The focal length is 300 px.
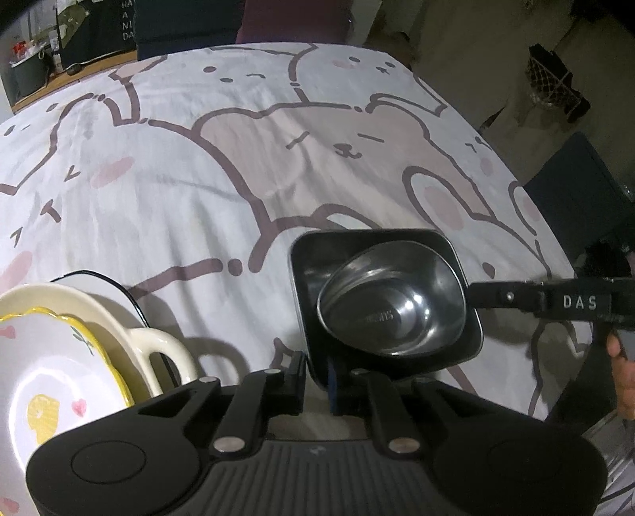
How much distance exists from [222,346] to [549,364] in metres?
0.350

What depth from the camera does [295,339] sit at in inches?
8.17

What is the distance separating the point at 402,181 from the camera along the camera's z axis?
30.2cm

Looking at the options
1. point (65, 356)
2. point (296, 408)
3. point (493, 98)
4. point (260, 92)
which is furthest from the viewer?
point (493, 98)

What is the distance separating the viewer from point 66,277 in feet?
0.462

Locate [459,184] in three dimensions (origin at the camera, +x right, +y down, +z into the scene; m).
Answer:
(0.184, -0.135, 0.332)

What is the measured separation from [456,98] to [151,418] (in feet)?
9.361

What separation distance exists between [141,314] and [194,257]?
2.95 inches

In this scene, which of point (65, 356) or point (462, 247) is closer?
point (65, 356)

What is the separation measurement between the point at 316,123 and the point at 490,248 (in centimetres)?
25.0

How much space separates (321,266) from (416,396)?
4.39 inches

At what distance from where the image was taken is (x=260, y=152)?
270mm

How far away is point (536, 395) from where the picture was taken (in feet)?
0.790

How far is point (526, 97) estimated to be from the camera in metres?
1.411

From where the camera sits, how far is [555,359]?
0.869 feet

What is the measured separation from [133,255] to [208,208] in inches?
2.88

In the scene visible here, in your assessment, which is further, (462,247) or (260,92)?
(260,92)

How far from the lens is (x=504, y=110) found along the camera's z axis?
5.385 feet

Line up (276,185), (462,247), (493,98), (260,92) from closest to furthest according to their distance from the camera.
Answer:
(276,185), (462,247), (260,92), (493,98)

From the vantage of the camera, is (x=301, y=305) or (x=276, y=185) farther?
(x=276, y=185)

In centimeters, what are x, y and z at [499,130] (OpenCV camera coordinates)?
(145.5, -126.6, 177.3)

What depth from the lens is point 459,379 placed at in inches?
8.90

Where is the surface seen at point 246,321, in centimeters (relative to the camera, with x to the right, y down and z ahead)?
(-4.9, 2.2, 20.3)
